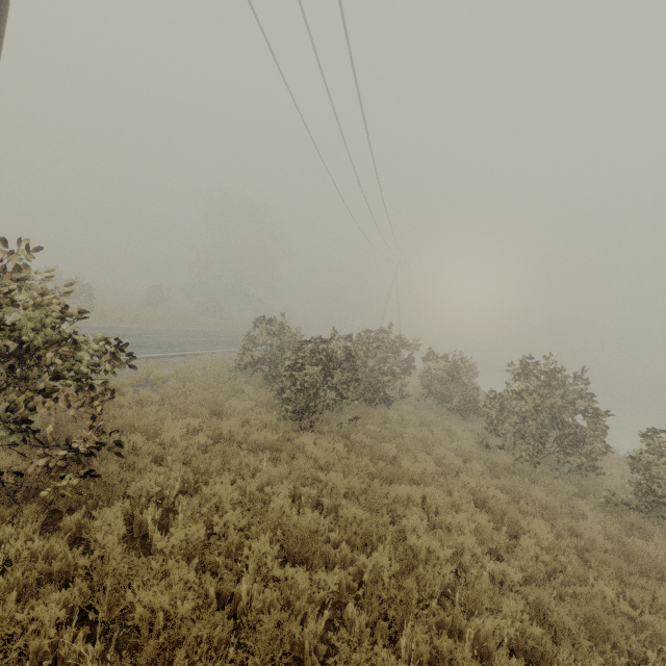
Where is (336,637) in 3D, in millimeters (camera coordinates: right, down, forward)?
(43, 3628, 3969)

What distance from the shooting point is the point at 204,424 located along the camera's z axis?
8359mm

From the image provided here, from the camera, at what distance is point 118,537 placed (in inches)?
175

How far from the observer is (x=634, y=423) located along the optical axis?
33594 millimetres

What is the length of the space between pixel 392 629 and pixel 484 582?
1.82 meters

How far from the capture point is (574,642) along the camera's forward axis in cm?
450

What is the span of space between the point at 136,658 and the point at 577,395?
11.6 metres

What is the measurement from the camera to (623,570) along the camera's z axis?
560cm

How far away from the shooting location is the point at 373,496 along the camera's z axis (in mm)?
6551

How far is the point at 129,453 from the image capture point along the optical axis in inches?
270

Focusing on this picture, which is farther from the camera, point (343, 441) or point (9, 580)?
point (343, 441)

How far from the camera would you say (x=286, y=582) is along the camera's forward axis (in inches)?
165

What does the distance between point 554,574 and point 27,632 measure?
764 cm

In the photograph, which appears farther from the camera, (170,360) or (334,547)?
(170,360)

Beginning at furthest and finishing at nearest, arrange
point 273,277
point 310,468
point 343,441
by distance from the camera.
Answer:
point 273,277
point 343,441
point 310,468

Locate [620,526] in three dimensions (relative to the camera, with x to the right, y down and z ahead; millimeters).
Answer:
(6676, 4479, 7727)

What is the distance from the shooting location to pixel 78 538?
4.64m

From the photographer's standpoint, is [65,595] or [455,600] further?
[455,600]

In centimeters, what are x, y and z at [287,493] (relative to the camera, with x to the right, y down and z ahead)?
(-81, 286, 592)

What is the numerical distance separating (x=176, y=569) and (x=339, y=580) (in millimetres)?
2172

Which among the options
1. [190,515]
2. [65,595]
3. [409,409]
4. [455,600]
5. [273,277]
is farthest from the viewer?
[273,277]
